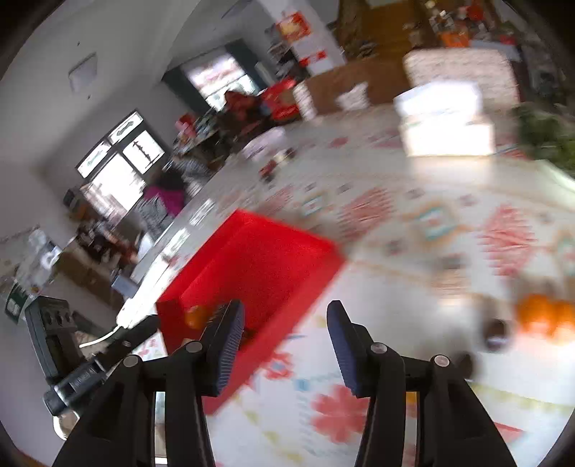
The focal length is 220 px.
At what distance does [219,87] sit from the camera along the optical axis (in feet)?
14.561

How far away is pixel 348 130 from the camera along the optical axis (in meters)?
0.467

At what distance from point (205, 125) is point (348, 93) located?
11.301ft

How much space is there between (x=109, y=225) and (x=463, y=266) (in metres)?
4.677

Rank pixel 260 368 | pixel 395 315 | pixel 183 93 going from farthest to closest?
pixel 183 93
pixel 260 368
pixel 395 315

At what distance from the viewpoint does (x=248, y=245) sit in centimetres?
35.2

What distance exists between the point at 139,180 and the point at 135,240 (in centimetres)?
133.2

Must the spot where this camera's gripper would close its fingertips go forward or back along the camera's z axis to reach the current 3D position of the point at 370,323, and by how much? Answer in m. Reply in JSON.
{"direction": "forward", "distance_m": 0.049}

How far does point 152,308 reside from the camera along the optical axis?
41.3 centimetres

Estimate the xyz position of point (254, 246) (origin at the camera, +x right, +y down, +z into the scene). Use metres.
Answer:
(-0.045, -0.003, 0.341)

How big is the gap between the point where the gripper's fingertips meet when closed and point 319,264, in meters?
0.084

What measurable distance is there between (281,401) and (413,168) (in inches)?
13.30

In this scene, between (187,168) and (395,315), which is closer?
(395,315)

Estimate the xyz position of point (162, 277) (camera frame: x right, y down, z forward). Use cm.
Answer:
(-29.5, 7.1, 47.7)

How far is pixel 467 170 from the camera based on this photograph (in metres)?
0.211

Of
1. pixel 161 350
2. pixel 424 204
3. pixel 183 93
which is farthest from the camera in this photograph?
pixel 183 93

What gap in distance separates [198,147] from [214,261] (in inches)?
163.73

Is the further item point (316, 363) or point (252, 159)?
point (252, 159)

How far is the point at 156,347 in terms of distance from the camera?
12.54 inches

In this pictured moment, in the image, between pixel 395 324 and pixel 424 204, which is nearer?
pixel 395 324

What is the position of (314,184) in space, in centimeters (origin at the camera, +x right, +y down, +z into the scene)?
(5.4, -11.1, 37.5)

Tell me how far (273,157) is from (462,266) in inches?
21.60

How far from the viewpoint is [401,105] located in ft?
0.823

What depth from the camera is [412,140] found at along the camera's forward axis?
26.1cm

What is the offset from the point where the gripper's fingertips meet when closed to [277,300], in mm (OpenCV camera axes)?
(-8, 24, 119)

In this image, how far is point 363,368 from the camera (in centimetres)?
6.7

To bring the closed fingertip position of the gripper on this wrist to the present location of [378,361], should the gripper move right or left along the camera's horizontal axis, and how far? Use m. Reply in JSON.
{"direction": "right", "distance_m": 0.033}
